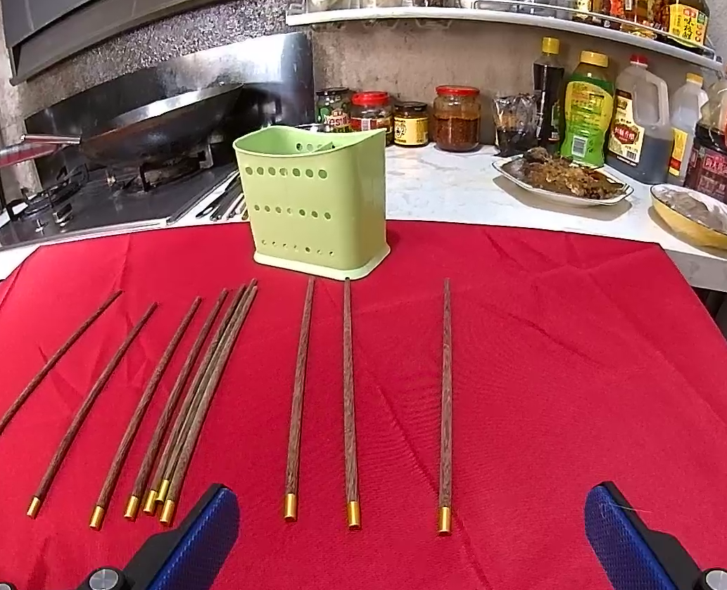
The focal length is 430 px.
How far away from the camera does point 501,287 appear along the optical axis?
1.303ft

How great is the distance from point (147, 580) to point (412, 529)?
0.180 metres

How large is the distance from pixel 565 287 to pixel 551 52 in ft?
1.878

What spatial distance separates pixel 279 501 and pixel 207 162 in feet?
2.328

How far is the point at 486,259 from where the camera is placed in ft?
1.449

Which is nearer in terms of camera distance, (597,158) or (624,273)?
(624,273)

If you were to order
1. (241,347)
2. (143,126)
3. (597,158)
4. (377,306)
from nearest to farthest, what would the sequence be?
(241,347)
(377,306)
(143,126)
(597,158)

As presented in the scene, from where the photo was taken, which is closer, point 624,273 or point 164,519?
point 164,519

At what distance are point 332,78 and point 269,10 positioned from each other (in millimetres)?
218

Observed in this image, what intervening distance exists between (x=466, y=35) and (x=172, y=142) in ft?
1.901

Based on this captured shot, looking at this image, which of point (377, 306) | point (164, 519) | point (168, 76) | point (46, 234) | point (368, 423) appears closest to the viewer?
point (164, 519)

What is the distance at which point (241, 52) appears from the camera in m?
0.823

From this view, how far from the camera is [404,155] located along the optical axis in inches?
31.34

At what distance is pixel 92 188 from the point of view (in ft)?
2.827

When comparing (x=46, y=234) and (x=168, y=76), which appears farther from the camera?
(x=168, y=76)

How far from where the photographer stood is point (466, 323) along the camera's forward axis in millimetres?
355

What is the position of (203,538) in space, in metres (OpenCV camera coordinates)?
(-0.039, 0.054, 0.084)

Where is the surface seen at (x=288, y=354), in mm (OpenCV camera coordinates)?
(-60, 46, 339)

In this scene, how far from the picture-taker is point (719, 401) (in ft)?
0.837

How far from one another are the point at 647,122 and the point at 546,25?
0.268 meters

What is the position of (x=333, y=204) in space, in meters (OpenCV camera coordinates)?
(-0.027, -0.081, 0.384)

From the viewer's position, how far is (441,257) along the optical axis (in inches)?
17.62

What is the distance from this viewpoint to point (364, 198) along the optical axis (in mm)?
397
